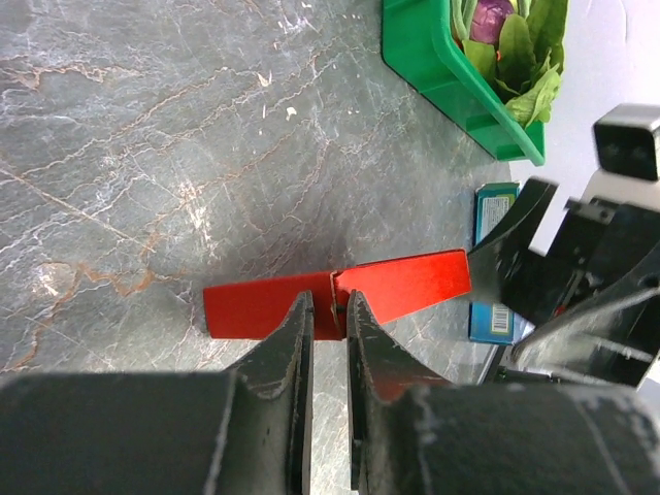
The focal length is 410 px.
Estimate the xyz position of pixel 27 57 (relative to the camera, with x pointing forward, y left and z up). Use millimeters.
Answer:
(139, 108, 67)

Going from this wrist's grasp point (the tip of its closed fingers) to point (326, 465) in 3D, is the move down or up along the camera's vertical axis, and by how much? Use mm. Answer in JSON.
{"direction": "down", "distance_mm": 121}

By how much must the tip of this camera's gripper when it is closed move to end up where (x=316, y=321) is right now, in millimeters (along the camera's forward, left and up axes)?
(1, 5, -8)

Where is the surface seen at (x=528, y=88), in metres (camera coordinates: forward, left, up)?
(0.408, -0.195, 0.163)

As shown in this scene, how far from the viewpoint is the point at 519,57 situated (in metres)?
0.42

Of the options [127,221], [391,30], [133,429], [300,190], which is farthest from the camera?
[391,30]

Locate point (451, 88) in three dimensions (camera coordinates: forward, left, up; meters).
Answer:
(0.364, -0.104, 0.145)

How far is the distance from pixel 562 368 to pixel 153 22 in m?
0.27

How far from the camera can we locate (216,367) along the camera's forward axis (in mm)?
196

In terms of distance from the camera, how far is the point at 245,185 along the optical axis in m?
0.22

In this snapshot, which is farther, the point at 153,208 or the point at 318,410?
the point at 318,410

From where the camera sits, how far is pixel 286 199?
24.0cm

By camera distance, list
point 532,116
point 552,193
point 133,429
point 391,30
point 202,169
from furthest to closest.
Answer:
point 532,116, point 391,30, point 552,193, point 202,169, point 133,429

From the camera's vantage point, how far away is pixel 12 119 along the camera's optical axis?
136mm

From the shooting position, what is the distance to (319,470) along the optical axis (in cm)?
25.4

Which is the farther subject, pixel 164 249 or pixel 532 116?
pixel 532 116

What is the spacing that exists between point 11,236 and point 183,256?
0.06 meters

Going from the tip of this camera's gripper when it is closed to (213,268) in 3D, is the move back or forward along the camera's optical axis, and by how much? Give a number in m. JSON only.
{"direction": "forward", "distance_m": 0.048}

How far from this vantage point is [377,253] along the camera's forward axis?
0.32 m

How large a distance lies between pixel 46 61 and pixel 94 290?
0.09 m

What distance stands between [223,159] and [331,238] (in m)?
0.10

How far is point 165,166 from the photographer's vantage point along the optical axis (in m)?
0.18

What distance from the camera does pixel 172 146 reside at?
182 mm

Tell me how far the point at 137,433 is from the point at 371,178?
298 mm

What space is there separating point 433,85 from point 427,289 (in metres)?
0.23

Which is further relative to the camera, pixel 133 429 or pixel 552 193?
pixel 552 193

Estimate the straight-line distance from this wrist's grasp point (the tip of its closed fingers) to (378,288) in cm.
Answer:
2.7
